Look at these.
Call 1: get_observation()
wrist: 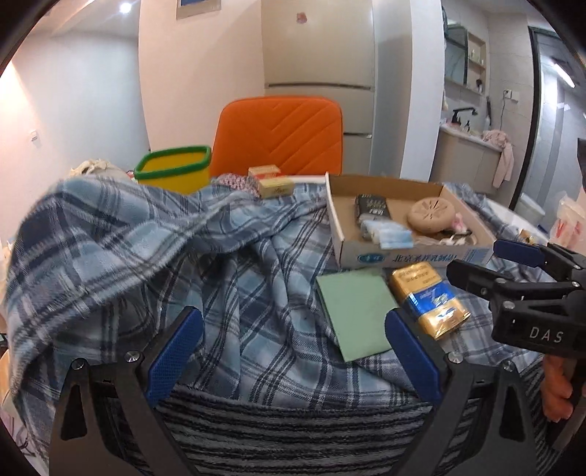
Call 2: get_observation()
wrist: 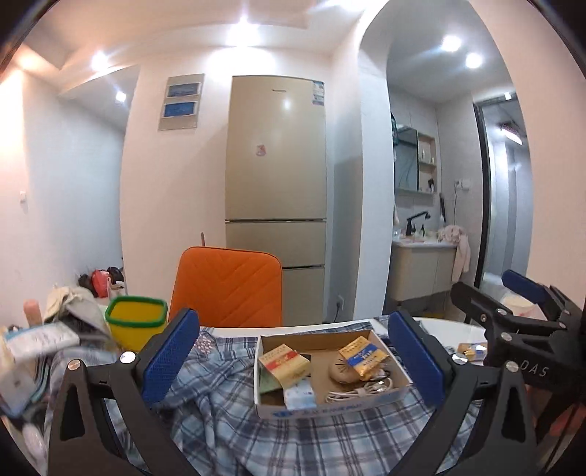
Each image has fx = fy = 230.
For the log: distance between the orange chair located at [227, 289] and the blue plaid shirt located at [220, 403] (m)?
0.358 m
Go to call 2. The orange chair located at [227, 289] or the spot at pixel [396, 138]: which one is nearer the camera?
the orange chair located at [227, 289]
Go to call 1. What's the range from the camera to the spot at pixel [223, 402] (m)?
0.107 m
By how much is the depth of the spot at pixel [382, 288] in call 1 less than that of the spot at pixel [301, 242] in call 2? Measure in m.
0.938 m
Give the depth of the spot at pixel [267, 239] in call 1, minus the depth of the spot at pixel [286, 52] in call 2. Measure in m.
-1.131 m
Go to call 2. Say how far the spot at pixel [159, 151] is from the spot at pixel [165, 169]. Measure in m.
0.164 m
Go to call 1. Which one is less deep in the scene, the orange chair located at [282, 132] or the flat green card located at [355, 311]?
the flat green card
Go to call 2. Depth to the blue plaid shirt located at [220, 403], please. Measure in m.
0.269 m
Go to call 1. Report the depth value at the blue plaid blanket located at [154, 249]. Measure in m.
0.106 m
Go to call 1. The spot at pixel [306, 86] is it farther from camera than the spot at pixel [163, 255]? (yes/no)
yes
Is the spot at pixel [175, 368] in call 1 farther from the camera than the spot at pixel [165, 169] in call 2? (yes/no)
no
